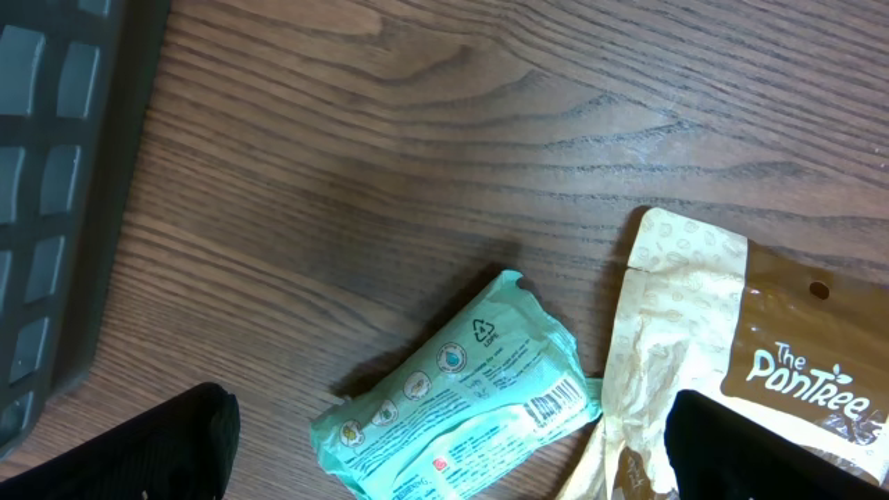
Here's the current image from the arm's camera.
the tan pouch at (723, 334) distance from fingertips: 5.2 inches
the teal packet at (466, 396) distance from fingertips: 4.1 inches
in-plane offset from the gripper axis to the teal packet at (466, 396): Right 0.4 inches and down 2.8 inches
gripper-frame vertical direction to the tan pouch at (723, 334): Down
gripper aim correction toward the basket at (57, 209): Left 5.8 inches and up 0.5 inches
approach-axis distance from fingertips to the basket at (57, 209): 3.5 inches
